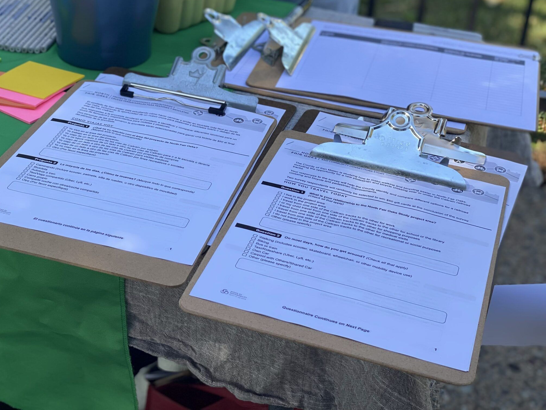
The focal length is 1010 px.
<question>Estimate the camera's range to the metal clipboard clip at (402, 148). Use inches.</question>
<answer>The depth is 41.7 inches.</answer>
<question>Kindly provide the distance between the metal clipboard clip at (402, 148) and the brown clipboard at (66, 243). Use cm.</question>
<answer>About 36.3 centimetres apart.</answer>
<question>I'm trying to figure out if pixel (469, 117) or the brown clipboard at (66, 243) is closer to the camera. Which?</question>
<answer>The brown clipboard at (66, 243) is the nearer one.</answer>
